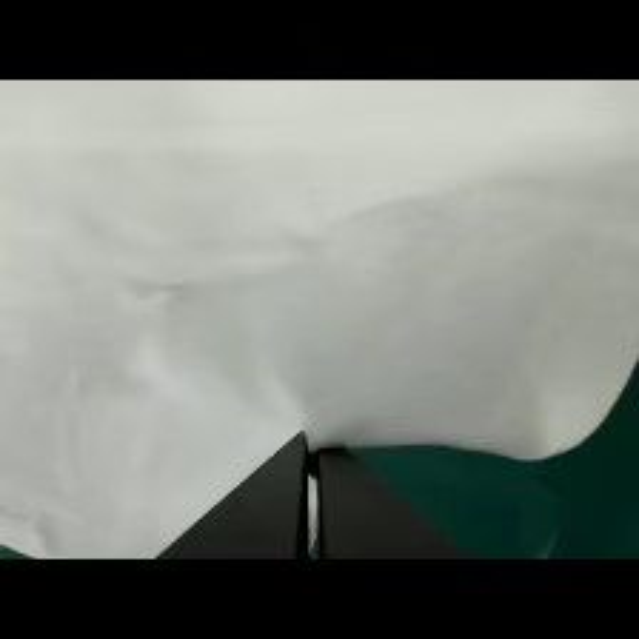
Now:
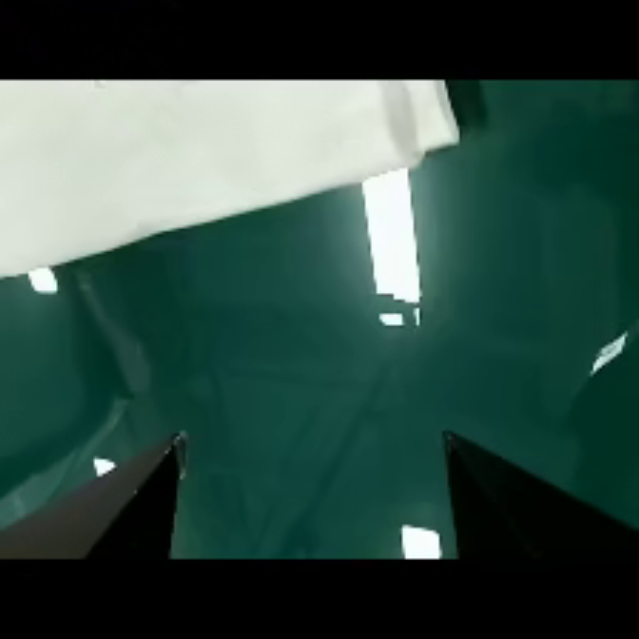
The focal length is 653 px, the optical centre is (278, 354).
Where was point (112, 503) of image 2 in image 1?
on the gripper
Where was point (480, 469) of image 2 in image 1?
on the gripper
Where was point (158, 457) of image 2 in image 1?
on the gripper
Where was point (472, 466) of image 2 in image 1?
on the gripper
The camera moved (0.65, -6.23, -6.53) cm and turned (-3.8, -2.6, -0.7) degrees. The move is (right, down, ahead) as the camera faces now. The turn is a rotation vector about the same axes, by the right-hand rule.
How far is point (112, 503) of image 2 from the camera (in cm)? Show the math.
Same point in image 1: it moves with the camera, so can't triangulate
Depth ≈ 12.4 cm
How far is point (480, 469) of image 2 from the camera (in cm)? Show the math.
Same point in image 1: it moves with the camera, so can't triangulate
Depth ≈ 14.9 cm
